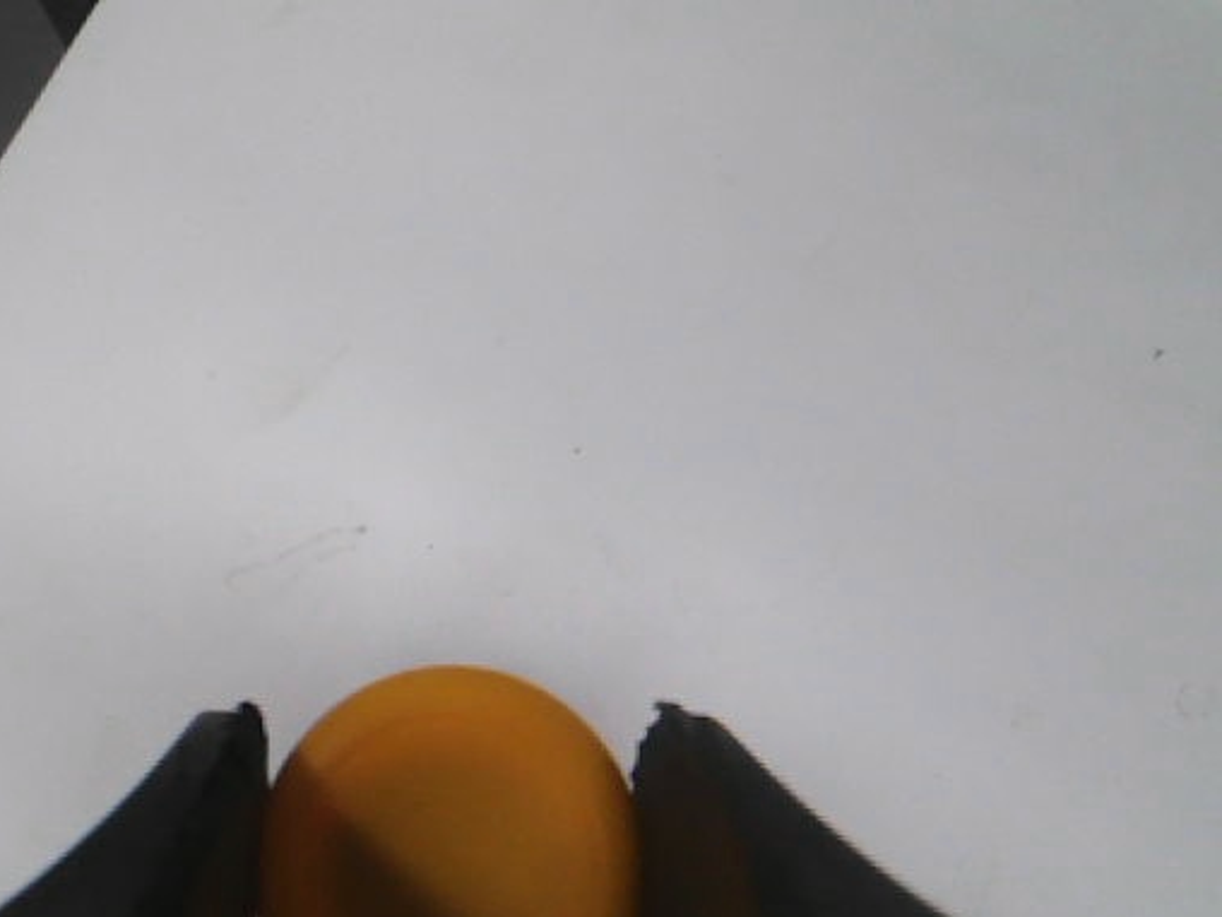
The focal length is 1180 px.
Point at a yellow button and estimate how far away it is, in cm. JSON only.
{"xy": [448, 872], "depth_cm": 11.7}
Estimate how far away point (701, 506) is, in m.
0.199
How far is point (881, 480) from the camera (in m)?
0.200
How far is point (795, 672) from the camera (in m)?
0.192
